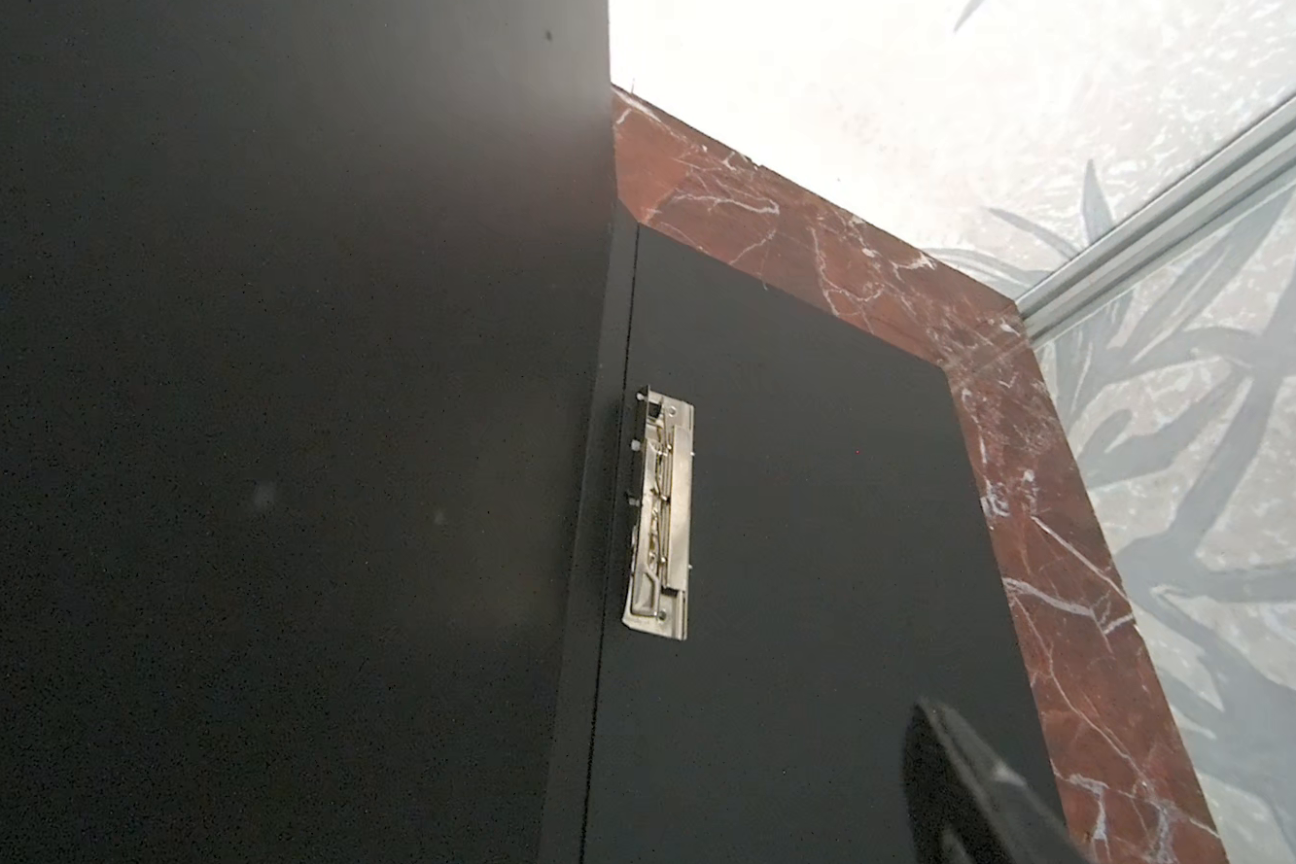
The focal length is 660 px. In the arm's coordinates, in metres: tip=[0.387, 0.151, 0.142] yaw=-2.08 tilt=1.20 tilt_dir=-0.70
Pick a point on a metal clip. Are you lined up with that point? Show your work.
Metal clip: pixel (658, 517)
Where the gripper would land if it went straight down: (459, 836)
Offset right in the image ≈ 0.055 m
Offset up in the image ≈ 0.098 m
Image right, in the arm's axes = (cos(yaw), sin(yaw)) = (cos(-2.08), sin(-2.08)) = (-0.487, -0.873)
Image up, in the arm's axes = (-sin(yaw), cos(yaw)) = (0.873, -0.487)
Move = offset right × image right + offset up × image up = 0.055 × (-0.487, -0.873) + 0.098 × (0.873, -0.487) = (0.059, -0.096) m
New position = tip + move = (0.387, 0.151) + (0.059, -0.096) = (0.446, 0.055) m
Distance to move = √(0.059² + (-0.096)²) = 0.113 m
Lined up (within 0.02 m)? 0.113 ≥ 0.02, so no
